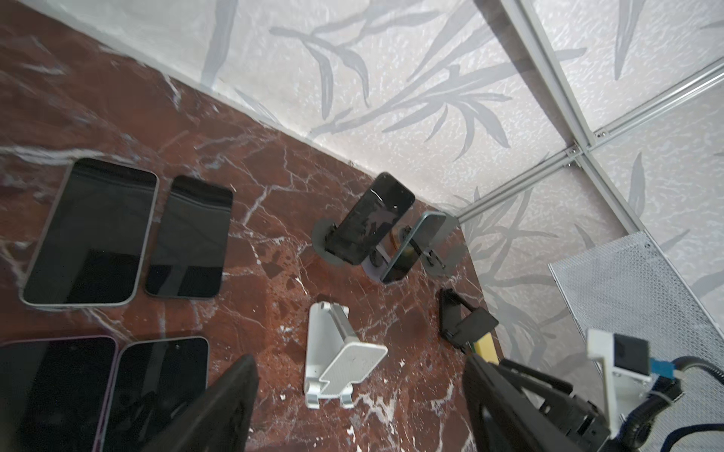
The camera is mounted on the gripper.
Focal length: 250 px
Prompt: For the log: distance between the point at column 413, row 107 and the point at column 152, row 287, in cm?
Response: ~52.5 cm

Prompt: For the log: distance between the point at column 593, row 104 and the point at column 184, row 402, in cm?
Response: ~89.7 cm

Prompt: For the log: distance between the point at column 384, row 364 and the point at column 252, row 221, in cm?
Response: ~29.9 cm

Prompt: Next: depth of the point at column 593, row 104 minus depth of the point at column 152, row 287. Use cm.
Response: Just about 32.8 cm.

